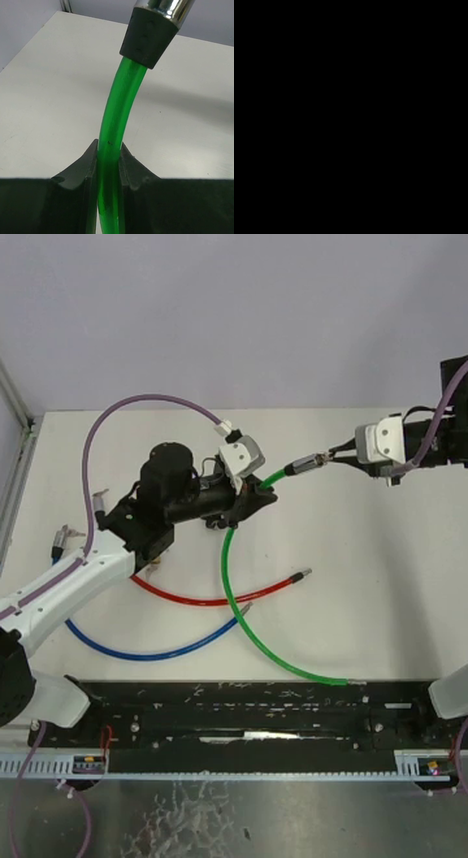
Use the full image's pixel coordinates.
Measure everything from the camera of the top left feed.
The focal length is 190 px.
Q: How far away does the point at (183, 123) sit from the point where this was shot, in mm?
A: 462
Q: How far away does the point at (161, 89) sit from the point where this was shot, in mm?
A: 517
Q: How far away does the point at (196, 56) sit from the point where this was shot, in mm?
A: 573
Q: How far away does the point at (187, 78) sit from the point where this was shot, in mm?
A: 532
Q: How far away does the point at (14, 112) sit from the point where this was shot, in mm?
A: 496
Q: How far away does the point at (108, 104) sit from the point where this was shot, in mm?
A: 90
